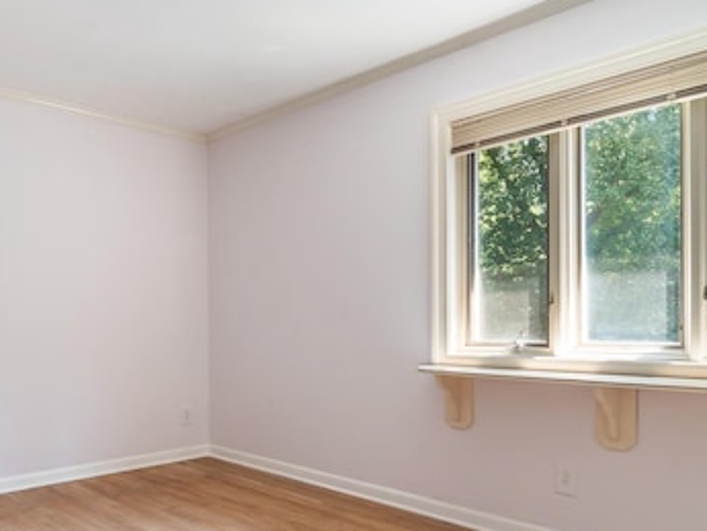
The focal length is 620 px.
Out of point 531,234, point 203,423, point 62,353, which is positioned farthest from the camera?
point 203,423

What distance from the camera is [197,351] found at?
4717 mm

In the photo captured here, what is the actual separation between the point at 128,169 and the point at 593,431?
3.39 meters

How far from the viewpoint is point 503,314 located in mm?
3332

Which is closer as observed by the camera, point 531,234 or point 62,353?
point 531,234

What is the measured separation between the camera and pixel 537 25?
3.18m

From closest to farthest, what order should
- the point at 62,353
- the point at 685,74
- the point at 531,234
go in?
the point at 685,74 < the point at 531,234 < the point at 62,353

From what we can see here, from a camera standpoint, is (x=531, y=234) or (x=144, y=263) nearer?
(x=531, y=234)

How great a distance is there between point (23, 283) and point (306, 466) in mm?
2173

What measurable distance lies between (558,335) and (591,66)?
1.20 m

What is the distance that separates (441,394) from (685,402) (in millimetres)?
1116

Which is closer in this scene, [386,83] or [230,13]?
[230,13]

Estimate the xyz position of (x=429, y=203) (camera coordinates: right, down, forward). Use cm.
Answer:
(39, -32, 350)

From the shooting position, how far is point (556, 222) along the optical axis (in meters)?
3.15

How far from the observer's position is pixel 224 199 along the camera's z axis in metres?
4.73

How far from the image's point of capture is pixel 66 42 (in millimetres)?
3160

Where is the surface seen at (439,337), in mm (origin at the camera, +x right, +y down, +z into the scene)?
(439, 391, 3380)

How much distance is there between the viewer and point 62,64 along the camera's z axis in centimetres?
343

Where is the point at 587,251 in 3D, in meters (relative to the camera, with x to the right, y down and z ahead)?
(1.06, -0.05, 3.08)

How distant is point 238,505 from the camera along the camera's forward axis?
3429 mm

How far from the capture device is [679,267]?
2809mm

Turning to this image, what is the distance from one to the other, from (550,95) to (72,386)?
3.29m

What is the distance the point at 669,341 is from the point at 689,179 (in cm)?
67
